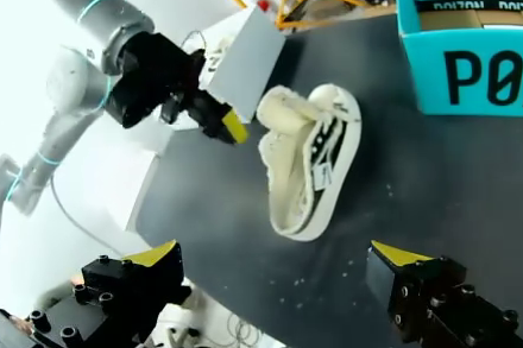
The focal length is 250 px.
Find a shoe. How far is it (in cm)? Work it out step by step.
Location: (307, 150)
Edge pixels: (308, 98), (315, 237)
Size in pixels = sqrt((315 - 308)^2 + (237 - 98)^2) = 139 px
Real size ≈ 19.7 cm
Distance from the camera = focal length * real size / size in pixels = 250 * 19.7 / 139 = 35.4 cm
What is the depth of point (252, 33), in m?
0.56
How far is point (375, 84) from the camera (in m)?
0.41
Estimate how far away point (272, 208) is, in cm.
36.5
